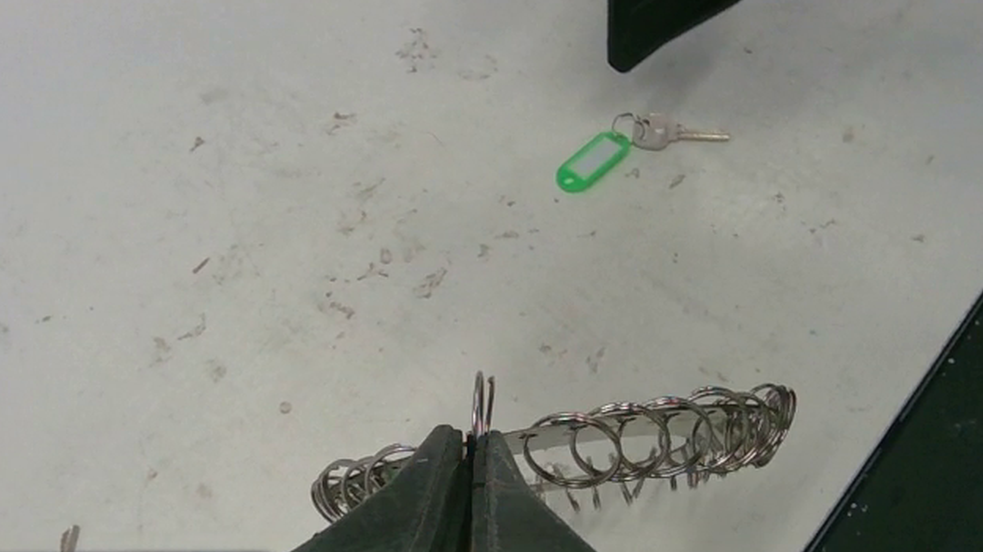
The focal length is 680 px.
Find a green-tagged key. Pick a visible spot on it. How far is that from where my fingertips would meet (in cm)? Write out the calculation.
Where the fingertips would meet: at (471, 441), depth ≈ 14.9 cm
Green-tagged key: at (607, 147), depth ≈ 38.9 cm
Ahead = object depth − fingertip depth = 38.9 − 14.9 = 24.0 cm
Right of the fingertips ≈ 7.0 cm
Down from the fingertips ≈ -14.1 cm
Distance = √(ahead² + right² + down²) = √(24.0² + 7.0² + (-14.1)²) = 28.7 cm
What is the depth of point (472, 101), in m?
0.414
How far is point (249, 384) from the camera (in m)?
0.364
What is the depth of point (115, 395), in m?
0.373
